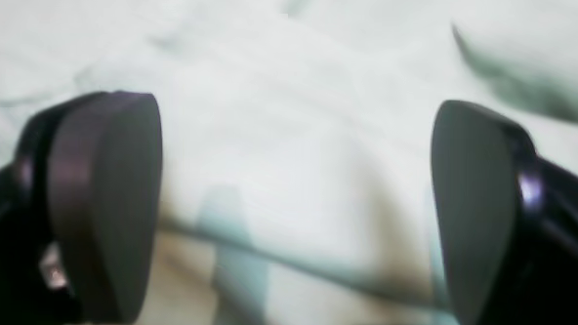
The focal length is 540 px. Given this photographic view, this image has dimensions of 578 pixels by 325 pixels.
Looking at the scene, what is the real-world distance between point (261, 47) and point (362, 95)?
0.040 metres

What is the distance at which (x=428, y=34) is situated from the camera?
0.181 m

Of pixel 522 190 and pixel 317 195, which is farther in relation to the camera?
pixel 317 195

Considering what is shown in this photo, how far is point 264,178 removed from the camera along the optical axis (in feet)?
0.628

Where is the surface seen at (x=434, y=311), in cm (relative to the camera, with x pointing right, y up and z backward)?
(4.9, -5.0, -17.7)

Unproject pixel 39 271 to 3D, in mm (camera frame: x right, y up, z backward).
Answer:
(-36, -16, -76)

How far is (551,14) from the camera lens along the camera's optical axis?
0.168m

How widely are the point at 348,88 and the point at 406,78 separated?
20 millimetres

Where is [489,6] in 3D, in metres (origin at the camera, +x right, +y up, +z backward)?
(0.066, 0.051, -0.177)

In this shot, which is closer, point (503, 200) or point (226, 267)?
point (503, 200)

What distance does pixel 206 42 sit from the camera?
197 millimetres

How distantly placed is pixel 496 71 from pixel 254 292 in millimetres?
111

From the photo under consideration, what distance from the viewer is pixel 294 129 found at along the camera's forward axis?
19.0 centimetres

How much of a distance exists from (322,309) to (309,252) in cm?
2.1

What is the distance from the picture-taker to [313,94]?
189 millimetres

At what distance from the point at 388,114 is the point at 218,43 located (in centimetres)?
6.7

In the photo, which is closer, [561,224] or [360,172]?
[561,224]

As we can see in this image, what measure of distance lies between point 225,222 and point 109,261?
4.51 inches

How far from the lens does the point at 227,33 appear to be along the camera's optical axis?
7.70 inches

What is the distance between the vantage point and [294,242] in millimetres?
188

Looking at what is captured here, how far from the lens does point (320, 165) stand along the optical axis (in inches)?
7.37
